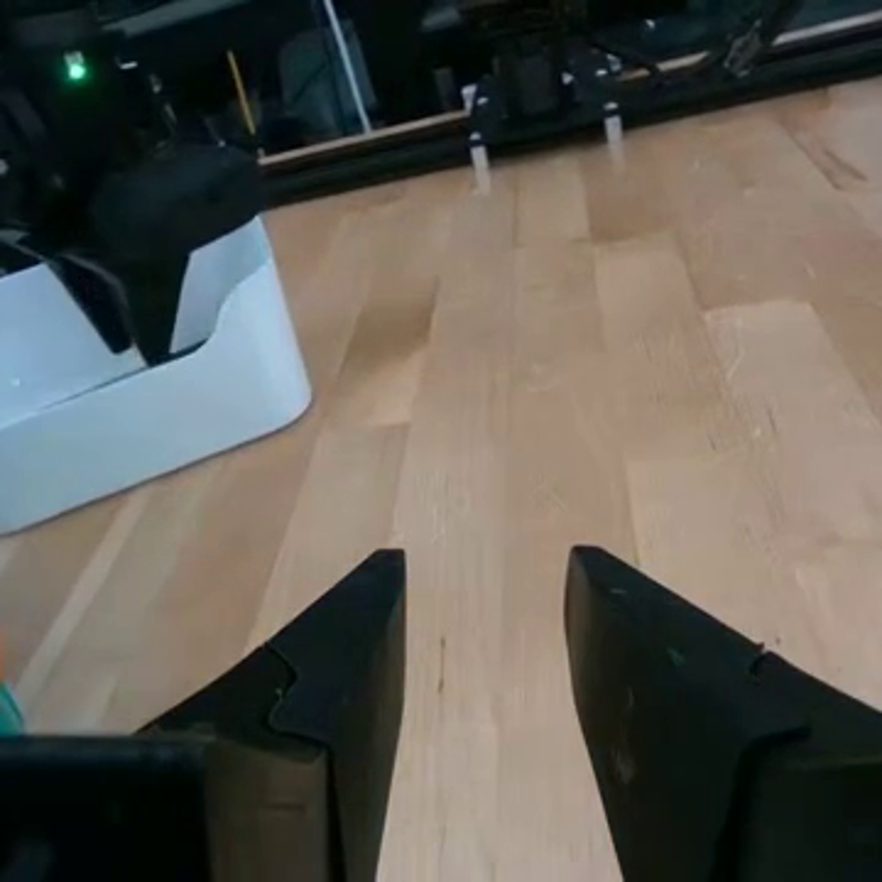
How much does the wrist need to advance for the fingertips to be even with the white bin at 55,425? 240 millimetres.
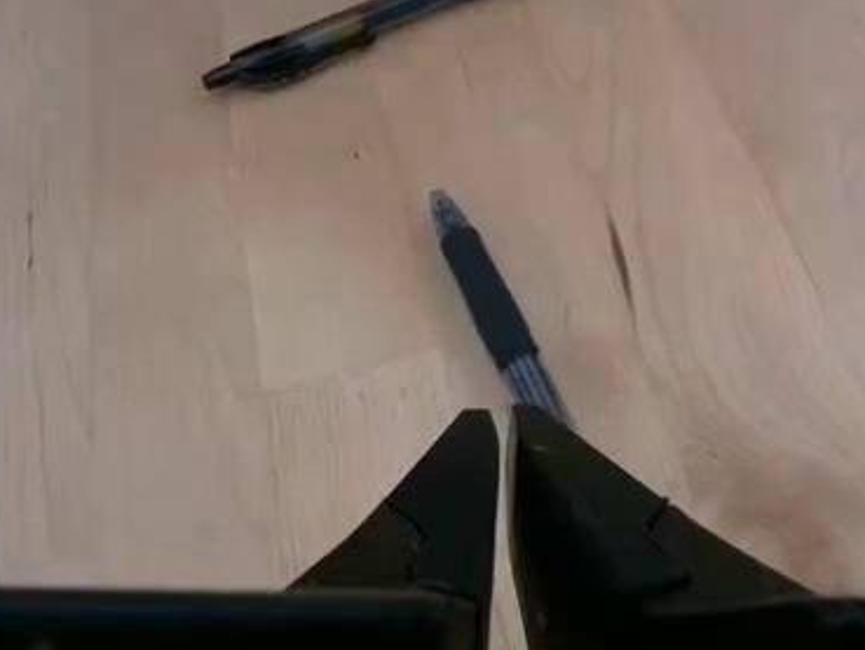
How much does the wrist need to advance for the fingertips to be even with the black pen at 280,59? 153 millimetres.
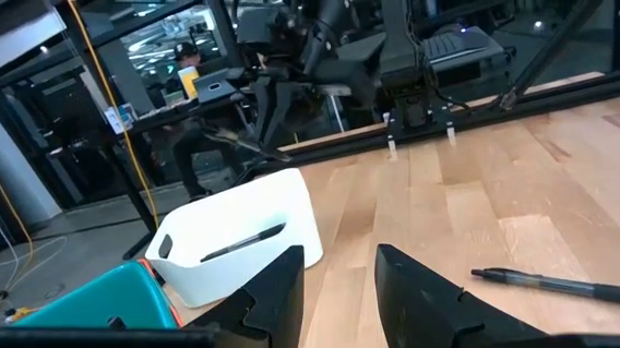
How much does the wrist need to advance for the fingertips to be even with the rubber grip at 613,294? 122 millimetres.
